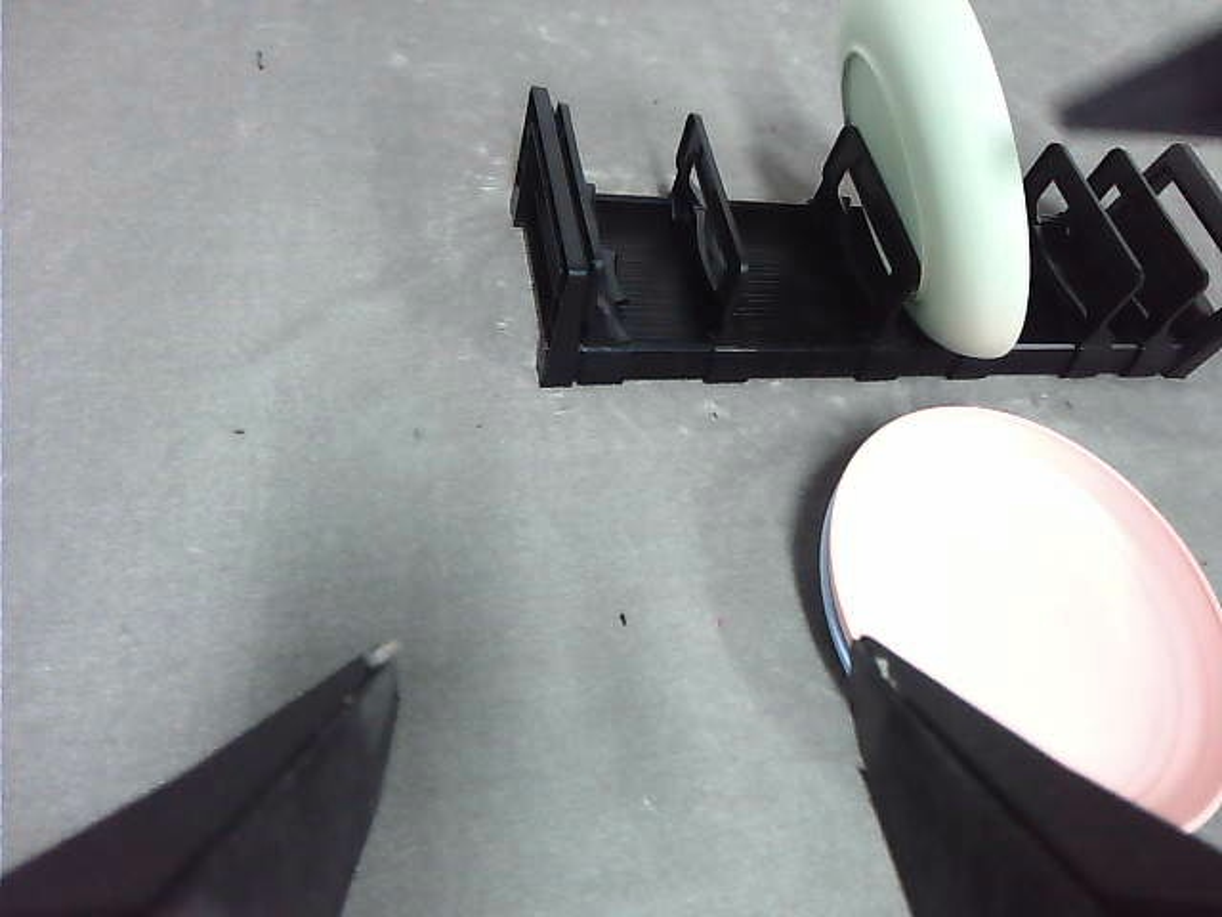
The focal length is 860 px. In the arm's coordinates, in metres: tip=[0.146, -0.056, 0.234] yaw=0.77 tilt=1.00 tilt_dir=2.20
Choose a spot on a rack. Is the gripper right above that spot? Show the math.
Rack: pixel (652, 287)
Spot straight below the gripper: (490, 916)
Error right in the picture ≈ 0.056 m
Error up in the picture ≈ 0.294 m
Picture right, in the arm's axes = (cos(yaw), sin(yaw)) = (cos(0.77), sin(0.77)) = (0.718, 0.696)
Picture up, in the arm's axes = (-sin(yaw), cos(yaw)) = (-0.696, 0.718)
Move = error right * picture right + error up * picture up = 0.056 * (0.718, 0.696) + 0.294 * (-0.696, 0.718) = (-0.164, 0.250) m
Goal = tip + move = (0.146, -0.056) + (-0.164, 0.250) = (-0.018, 0.194) m
Distance to move = sqrt((-0.164)^2 + 0.250^2) = 0.299 m
Lined up (within 0.02 m)? 0.299 >= 0.02, so no
